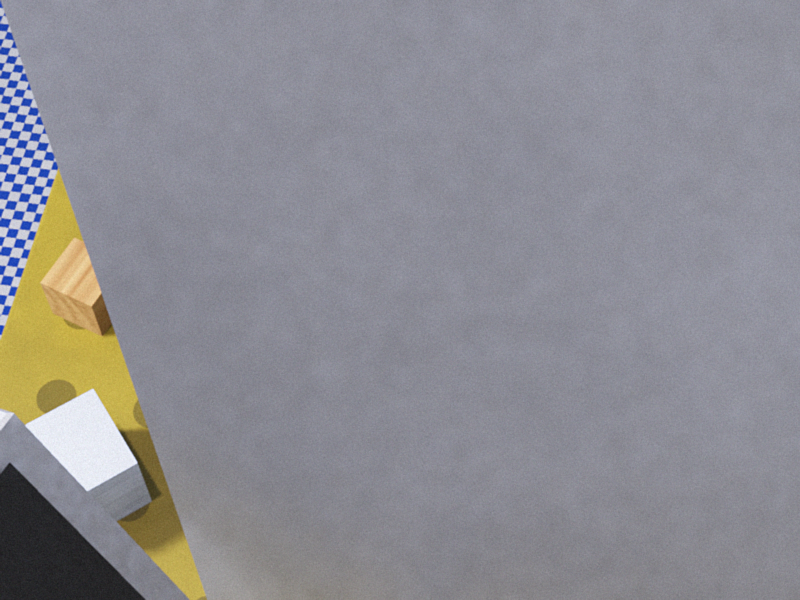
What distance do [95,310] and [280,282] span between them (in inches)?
10.71

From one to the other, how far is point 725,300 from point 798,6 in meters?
0.079

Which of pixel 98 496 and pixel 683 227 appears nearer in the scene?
pixel 683 227

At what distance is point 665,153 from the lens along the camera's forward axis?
22.1 cm

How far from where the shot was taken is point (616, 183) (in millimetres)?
230

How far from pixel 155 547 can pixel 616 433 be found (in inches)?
9.50

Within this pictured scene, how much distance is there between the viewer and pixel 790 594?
15.06 inches

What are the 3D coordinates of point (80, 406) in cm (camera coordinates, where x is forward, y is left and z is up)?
(48.8, 11.6, -3.9)

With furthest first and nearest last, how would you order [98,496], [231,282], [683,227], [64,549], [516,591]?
[98,496] > [516,591] > [64,549] > [231,282] > [683,227]

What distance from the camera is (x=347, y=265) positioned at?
264 millimetres

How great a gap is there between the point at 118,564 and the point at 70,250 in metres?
0.207

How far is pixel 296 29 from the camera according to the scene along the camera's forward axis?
20.7 centimetres

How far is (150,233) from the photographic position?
263mm

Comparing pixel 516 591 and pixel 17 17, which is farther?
pixel 516 591

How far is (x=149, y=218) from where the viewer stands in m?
0.259

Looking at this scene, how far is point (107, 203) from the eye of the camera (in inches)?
10.08

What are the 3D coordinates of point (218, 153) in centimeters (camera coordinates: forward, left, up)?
(23.8, 3.2, 2.6)
